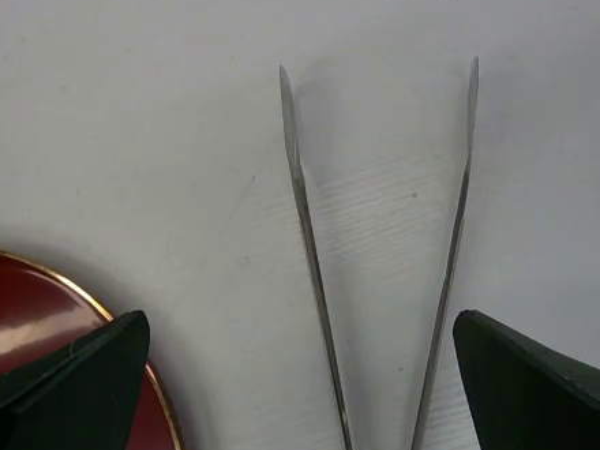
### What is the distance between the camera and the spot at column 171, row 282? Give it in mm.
323

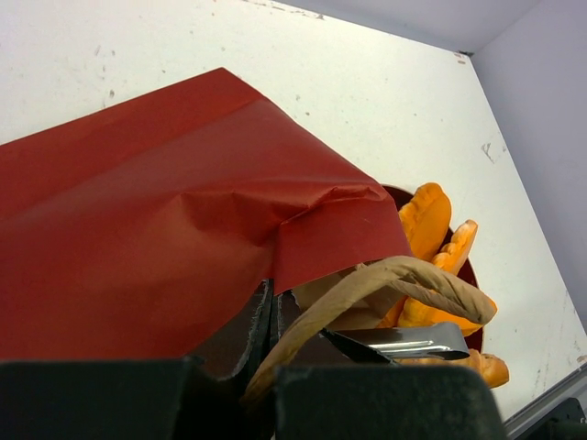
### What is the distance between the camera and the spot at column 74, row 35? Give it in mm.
383

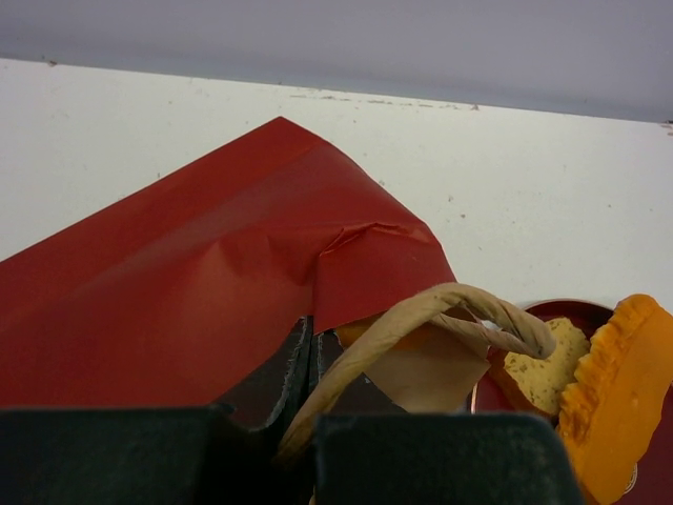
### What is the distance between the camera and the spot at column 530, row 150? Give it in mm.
602

